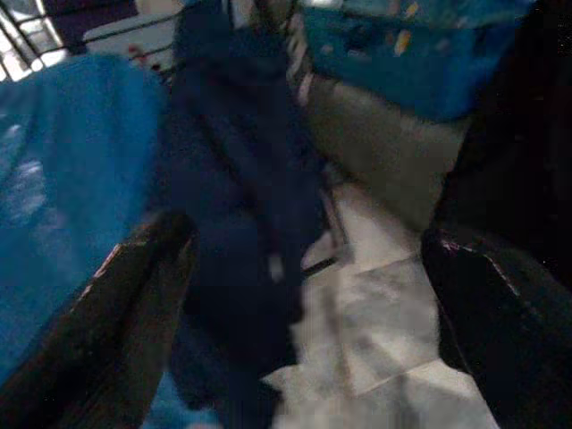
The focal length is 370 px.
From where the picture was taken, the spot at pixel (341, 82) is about 925mm away.
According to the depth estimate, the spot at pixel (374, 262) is 821mm from the camera.
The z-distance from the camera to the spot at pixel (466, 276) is 80mm.
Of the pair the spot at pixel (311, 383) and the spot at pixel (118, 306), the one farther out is the spot at pixel (311, 383).
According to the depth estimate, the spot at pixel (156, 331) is 74mm from the camera.
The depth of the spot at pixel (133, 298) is 64mm.
